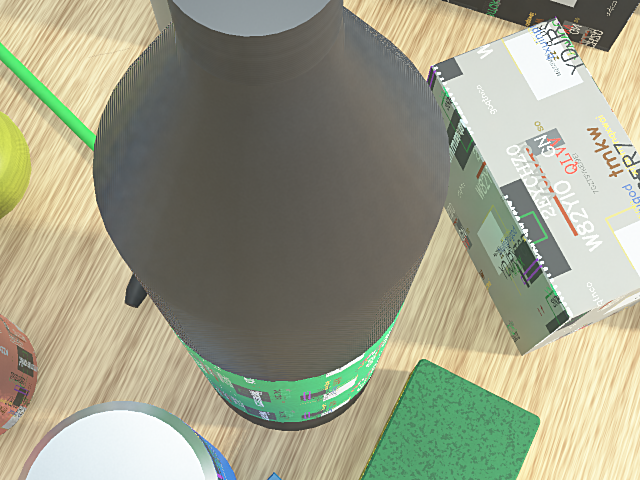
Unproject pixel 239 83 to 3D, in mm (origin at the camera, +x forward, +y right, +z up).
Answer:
(147, -14, 27)

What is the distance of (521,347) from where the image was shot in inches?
16.74

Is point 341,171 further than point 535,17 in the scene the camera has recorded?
No

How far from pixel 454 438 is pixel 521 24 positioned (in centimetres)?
24.3

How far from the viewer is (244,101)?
152 mm

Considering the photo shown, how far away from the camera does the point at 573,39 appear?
1.594 ft

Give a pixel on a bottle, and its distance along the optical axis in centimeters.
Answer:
(274,196), 17.0 centimeters

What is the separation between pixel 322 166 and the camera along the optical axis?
168mm

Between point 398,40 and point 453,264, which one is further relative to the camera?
point 398,40

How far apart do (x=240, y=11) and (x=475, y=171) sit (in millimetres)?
268

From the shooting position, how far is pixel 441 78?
386 millimetres

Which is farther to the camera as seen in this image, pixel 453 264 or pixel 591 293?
pixel 453 264

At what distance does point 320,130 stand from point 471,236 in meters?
0.280

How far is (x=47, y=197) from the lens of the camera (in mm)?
455

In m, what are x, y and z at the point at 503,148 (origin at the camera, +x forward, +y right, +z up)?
(0.376, 0.080, 0.040)

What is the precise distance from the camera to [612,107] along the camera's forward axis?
47.6 cm

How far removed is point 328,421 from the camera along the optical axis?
0.417m

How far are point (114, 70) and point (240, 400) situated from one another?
22.7 cm
